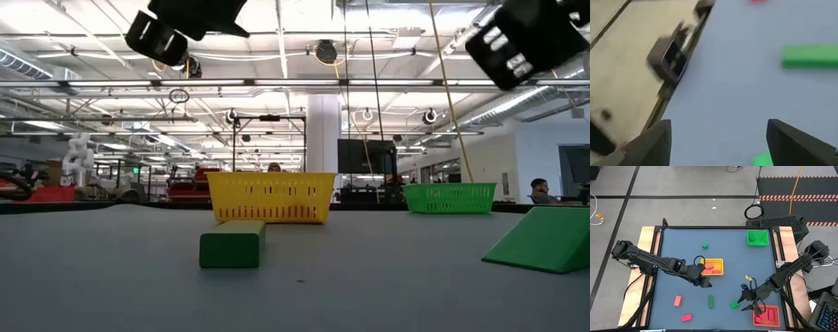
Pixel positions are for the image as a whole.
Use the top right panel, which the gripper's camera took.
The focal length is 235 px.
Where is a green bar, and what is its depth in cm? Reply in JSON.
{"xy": [820, 57], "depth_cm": 25.2}
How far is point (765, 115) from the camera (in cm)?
24.4
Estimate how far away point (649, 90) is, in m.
1.472
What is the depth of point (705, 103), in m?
0.278
